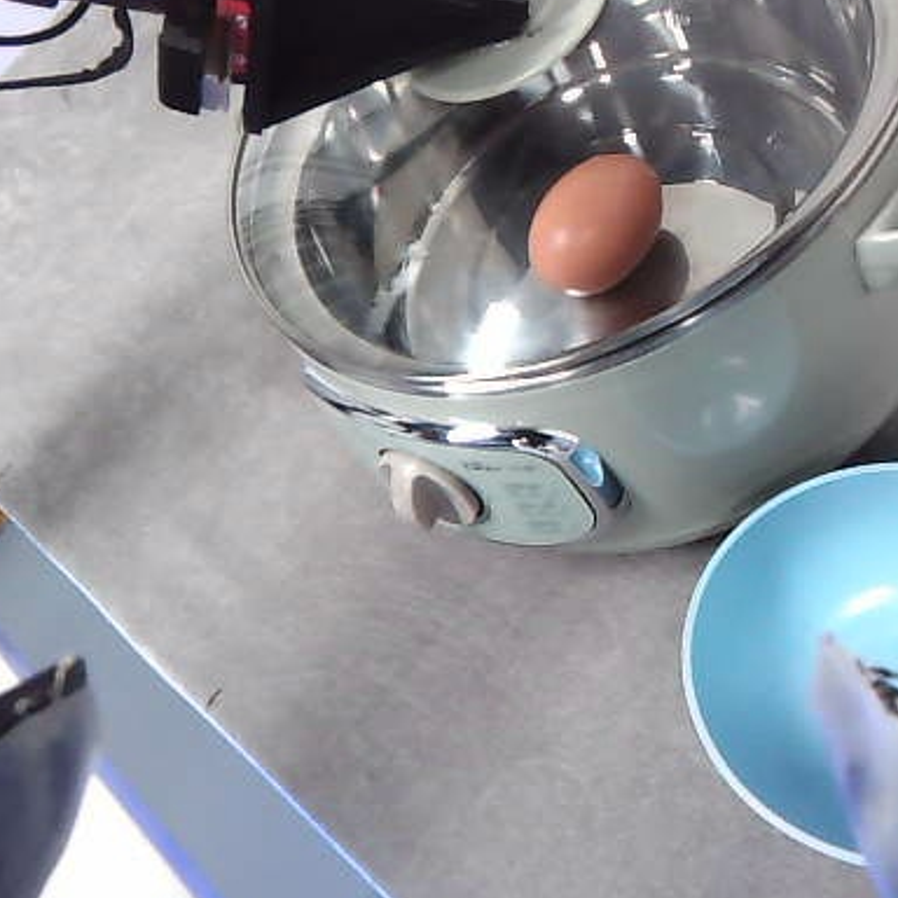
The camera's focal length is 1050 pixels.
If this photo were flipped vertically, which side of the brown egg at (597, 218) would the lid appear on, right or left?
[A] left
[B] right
B
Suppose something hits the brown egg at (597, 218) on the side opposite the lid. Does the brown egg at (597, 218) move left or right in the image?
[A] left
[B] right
B
